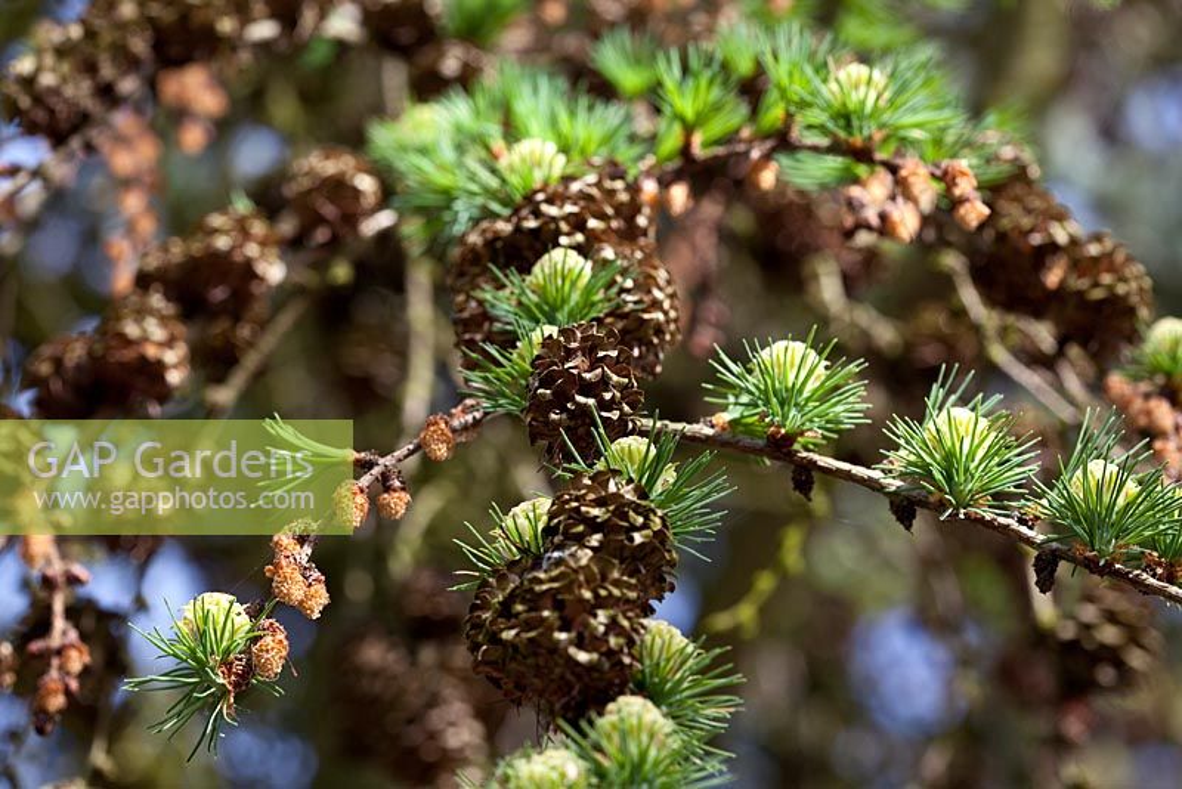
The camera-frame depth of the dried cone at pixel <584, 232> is 0.280m.
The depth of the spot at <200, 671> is 0.237m.
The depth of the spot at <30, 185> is 0.340m.
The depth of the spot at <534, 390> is 0.252m.
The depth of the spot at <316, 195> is 0.352m.
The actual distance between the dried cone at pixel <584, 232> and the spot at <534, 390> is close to 0.038m.
